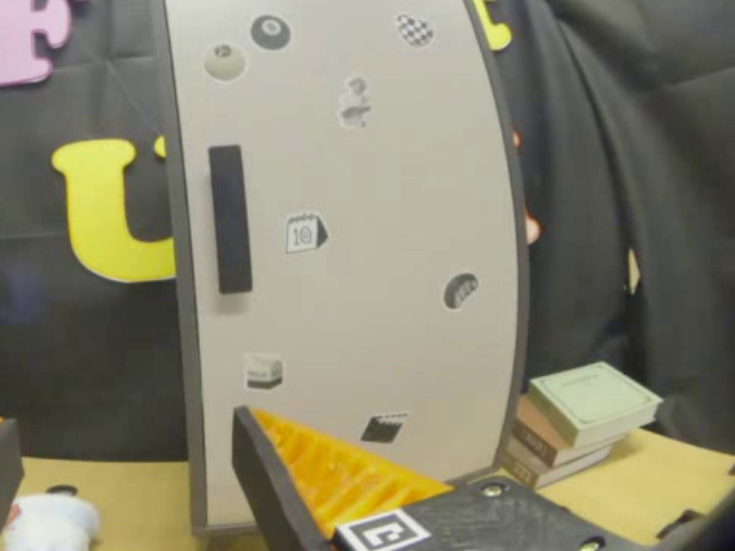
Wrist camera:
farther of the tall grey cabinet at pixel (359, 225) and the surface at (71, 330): the surface at (71, 330)
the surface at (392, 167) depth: 49.0 cm
